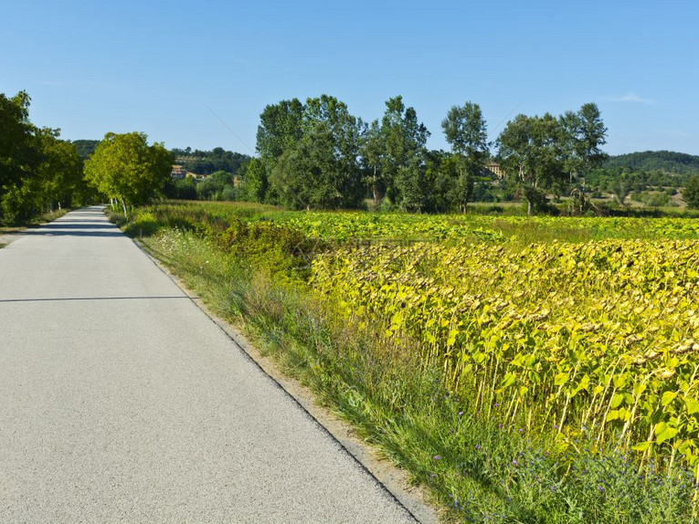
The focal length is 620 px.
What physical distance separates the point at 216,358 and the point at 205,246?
29.6ft

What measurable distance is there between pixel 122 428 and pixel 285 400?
1337mm

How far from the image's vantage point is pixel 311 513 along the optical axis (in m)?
3.45

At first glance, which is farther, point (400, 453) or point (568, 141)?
point (568, 141)

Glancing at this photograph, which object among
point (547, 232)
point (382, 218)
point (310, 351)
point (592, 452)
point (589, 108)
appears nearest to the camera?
point (592, 452)

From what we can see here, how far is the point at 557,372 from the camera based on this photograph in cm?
431

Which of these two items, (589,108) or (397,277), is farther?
(589,108)

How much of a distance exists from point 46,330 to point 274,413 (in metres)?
4.67

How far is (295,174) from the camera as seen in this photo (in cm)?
6827

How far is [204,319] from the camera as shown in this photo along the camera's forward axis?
9.29 metres

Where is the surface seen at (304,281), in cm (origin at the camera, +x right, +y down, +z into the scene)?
(-82, 36, 1151)

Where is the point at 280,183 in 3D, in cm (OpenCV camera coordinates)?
(-773, -893, 7062)

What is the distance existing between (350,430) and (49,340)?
15.6ft

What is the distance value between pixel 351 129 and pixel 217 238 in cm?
5501

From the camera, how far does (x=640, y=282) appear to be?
8.46 metres

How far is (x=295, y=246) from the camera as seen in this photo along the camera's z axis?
45.6ft

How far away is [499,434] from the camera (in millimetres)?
4015

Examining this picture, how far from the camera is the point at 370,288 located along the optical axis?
22.5 ft

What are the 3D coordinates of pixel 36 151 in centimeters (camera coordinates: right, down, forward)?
(-1680, -596, 3381)

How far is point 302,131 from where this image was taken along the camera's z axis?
78.5m

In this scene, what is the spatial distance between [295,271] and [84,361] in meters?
5.89

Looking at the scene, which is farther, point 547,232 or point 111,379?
point 547,232

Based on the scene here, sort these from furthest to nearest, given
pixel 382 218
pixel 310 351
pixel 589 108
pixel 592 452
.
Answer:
pixel 589 108, pixel 382 218, pixel 310 351, pixel 592 452
